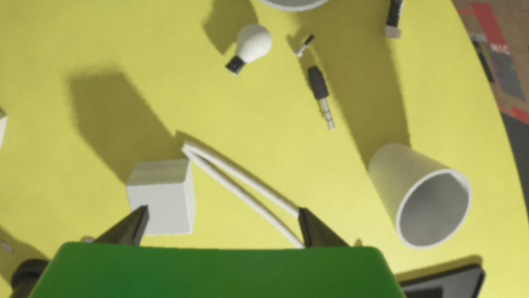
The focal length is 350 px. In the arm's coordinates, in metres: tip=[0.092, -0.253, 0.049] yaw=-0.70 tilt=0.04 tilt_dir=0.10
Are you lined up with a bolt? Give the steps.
Bolt: at (303, 46)
Spot straight below the gripper: (223, 124)
Offset right in the image ≈ 0.063 m
Offset up in the image ≈ 0.068 m
Image right, in the arm's axes = (cos(yaw), sin(yaw)) = (cos(-0.70), sin(-0.70)) = (0.765, -0.644)
Image up, in the arm's axes = (-sin(yaw), cos(yaw)) = (0.644, 0.765)
Move = offset right · image right + offset up · image up = 0.063 · (0.765, -0.644) + 0.068 · (0.644, 0.765) = (0.092, 0.011) m
New position = tip + move = (0.092, -0.253) + (0.092, 0.011) = (0.184, -0.242) m
Length of the move = √(0.092² + 0.011²) = 0.093 m
Lined up (within 0.02 m)? 0.093 ≥ 0.02, so no
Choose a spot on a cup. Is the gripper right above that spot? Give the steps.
Cup: at (427, 202)
Spot straight below the gripper: (223, 124)
Offset right in the image ≈ 0.182 m
Offset up in the image ≈ -0.056 m
Image right, in the arm's axes = (cos(yaw), sin(yaw)) = (cos(-0.70), sin(-0.70)) = (0.765, -0.644)
Image up, in the arm's axes = (-sin(yaw), cos(yaw)) = (0.644, 0.765)
Move = offset right · image right + offset up · image up = 0.182 · (0.765, -0.644) + (-0.056) · (0.644, 0.765) = (0.103, -0.160) m
New position = tip + move = (0.092, -0.253) + (0.103, -0.160) = (0.195, -0.413) m
Length of the move = √(0.103² + (-0.160)²) = 0.190 m
Lined up (within 0.02 m)? 0.190 ≥ 0.02, so no
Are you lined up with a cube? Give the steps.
Cube: at (164, 195)
Spot straight below the gripper: (223, 124)
Offset right in the image ≈ -0.045 m
Offset up in the image ≈ -0.042 m
Image right, in the arm's axes = (cos(yaw), sin(yaw)) = (cos(-0.70), sin(-0.70)) = (0.765, -0.644)
Image up, in the arm's axes = (-sin(yaw), cos(yaw)) = (0.644, 0.765)
Move = offset right · image right + offset up · image up = -0.045 · (0.765, -0.644) + (-0.042) · (0.644, 0.765) = (-0.061, -0.003) m
New position = tip + move = (0.092, -0.253) + (-0.061, -0.003) = (0.031, -0.256) m
Length of the move = √((-0.061)² + (-0.003)²) = 0.061 m
Lined up (within 0.02 m)? 0.061 ≥ 0.02, so no
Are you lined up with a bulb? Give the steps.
Bulb: at (249, 47)
Spot straight below the gripper: (223, 124)
Offset right in the image ≈ 0.018 m
Offset up in the image ≈ 0.067 m
Image right, in the arm's axes = (cos(yaw), sin(yaw)) = (cos(-0.70), sin(-0.70)) = (0.765, -0.644)
Image up, in the arm's axes = (-sin(yaw), cos(yaw)) = (0.644, 0.765)
Move = offset right · image right + offset up · image up = 0.018 · (0.765, -0.644) + 0.067 · (0.644, 0.765) = (0.057, 0.040) m
New position = tip + move = (0.092, -0.253) + (0.057, 0.040) = (0.149, -0.213) m
Length of the move = √(0.057² + 0.040²) = 0.070 m
Lined up (within 0.02 m)? 0.070 ≥ 0.02, so no
